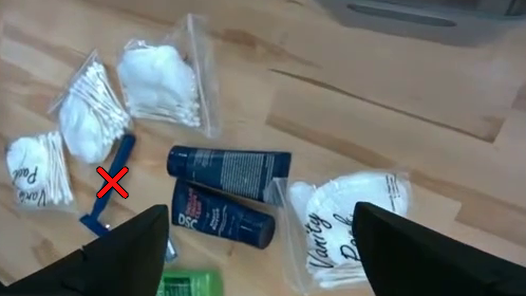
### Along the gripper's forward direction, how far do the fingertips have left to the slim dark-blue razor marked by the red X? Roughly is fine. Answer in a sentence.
The fingertips would come level with the slim dark-blue razor marked by the red X after a forward move of 225mm.

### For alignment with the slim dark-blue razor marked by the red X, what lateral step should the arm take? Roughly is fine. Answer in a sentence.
Taken left-right from the claw, the slim dark-blue razor marked by the red X is located 137mm to the left.

